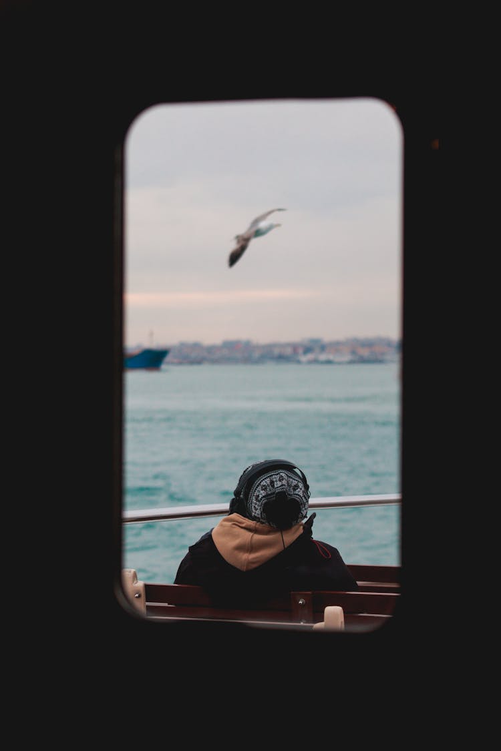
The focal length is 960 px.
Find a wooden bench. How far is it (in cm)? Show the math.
Pixel: (280, 606)
Opposite edges: (131, 601), (395, 604)
Apparent size = √((395 - 131)² + (604 - 601)²) = 264 px
Real size ≈ 68.9 cm
Distance = focal length · real size / apparent size = 960 · 68.9 / 264 = 250.5 cm
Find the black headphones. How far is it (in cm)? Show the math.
Pixel: (254, 476)
Opposite edges: (230, 501), (292, 462)
Apparent size = √((292 - 230)² + (501 - 462)²) = 73 px
Real size ≈ 19.6 cm
Distance = focal length · real size / apparent size = 960 · 19.6 / 73 = 257.8 cm
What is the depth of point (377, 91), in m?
1.848
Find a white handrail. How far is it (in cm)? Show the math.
Pixel: (225, 507)
Opposite edges: (121, 516), (401, 498)
Apparent size = √((401 - 121)² + (516 - 498)²) = 281 px
Real size ≈ 85.9 cm
Distance = focal length · real size / apparent size = 960 · 85.9 / 281 = 293.5 cm
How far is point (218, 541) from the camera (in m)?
2.572
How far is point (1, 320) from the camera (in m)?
1.923
